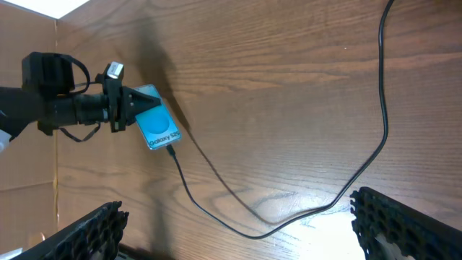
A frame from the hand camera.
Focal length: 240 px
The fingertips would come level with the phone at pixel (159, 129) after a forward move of 36 centimetres.
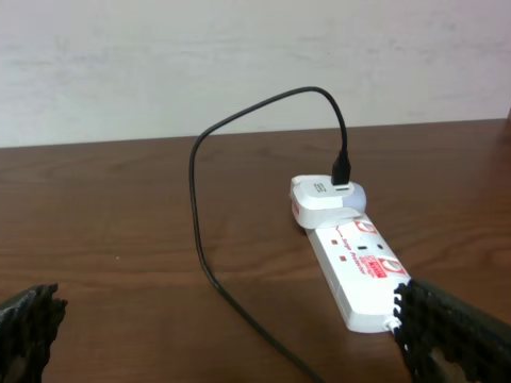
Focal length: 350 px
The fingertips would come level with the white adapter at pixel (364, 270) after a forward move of 16 centimetres.
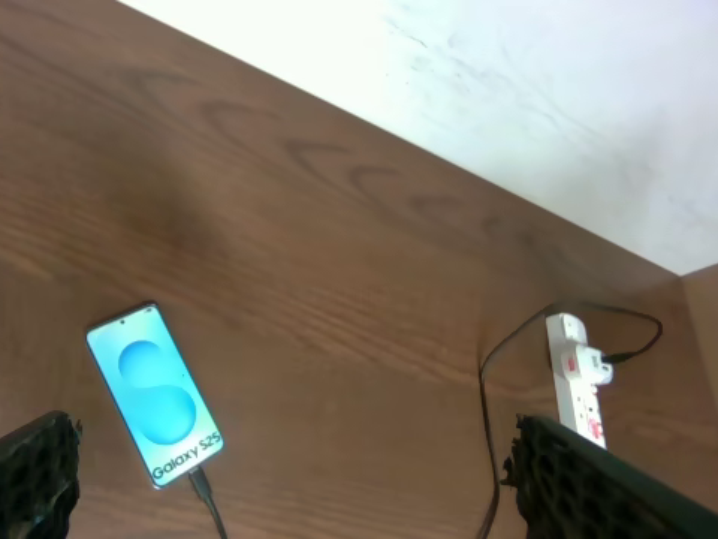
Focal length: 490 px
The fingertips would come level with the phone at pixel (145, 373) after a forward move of 27 centimetres.
